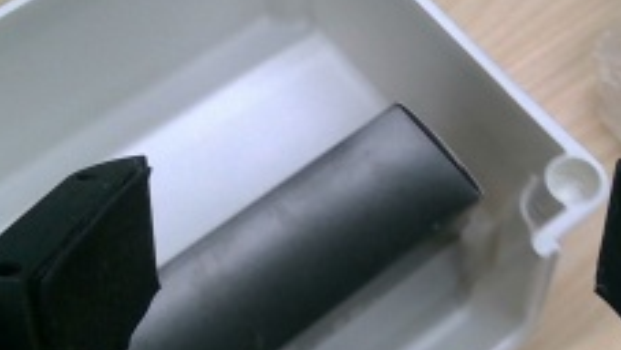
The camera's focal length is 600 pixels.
By what amount is point (619, 36) deeper than point (108, 255)?
(1) 44.8 centimetres
(2) 20.5 centimetres
(2) 20.5 centimetres
What is the distance between the camera and the tube at pixel (305, 261)?
(1) 21.4 centimetres
(2) 31.4 centimetres
(3) 67.6 centimetres
(4) 46.1 centimetres
(1) 21.4 centimetres
Point (376, 190) and point (42, 132): which one is nearer to the camera?
(1) point (376, 190)
(2) point (42, 132)
(1) point (376, 190)
how far away is the tube at pixel (305, 261) from point (201, 159)
(1) 15.1 centimetres
(2) 9.5 centimetres
(2) 9.5 centimetres
Distance from camera: which is greater, point (425, 170) or point (616, 34)?
(1) point (425, 170)
(2) point (616, 34)
(2) point (616, 34)
Estimate depth: point (201, 159).
(1) 15.3 centimetres
(2) 8.2 centimetres
(3) 28.6 centimetres
(4) 4.4 centimetres
(3) 28.6 centimetres
Between point (42, 132) and point (376, 190), how far is it?
(1) 6.1 centimetres
(2) 10.0 centimetres
(3) 16.4 centimetres
(3) 16.4 centimetres
